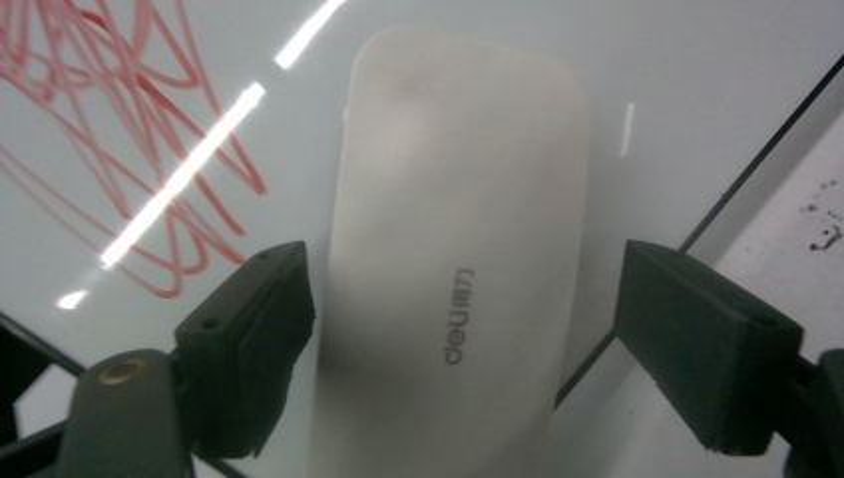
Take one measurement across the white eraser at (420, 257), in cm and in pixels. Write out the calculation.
Real size ≈ 5.0 cm
Opposite edges: (330, 248), (574, 275)
Size in pixels = sqrt((574 - 330)^2 + (275 - 248)^2) = 245 px
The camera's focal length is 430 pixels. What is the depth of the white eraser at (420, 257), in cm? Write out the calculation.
Depth = focal length * real size / size in pixels = 430 * 5.0 / 245 = 8.8 cm
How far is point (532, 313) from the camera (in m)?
0.087
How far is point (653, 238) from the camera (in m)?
0.145
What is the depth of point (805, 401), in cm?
6.1
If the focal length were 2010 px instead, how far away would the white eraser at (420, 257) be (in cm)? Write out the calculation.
Depth = focal length * real size / size in pixels = 2010 * 5.0 / 245 = 41.0 cm
